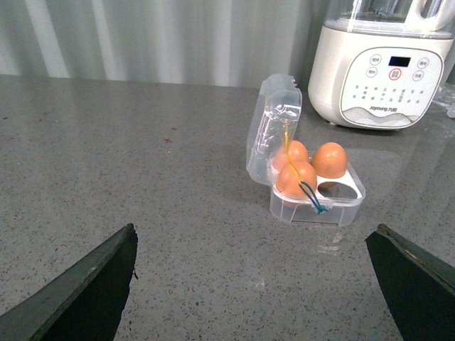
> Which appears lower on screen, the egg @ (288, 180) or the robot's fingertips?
The robot's fingertips
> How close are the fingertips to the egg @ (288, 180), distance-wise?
Approx. 0.200 m
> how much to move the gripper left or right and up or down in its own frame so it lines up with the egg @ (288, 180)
0.055 m right; 0.083 m down
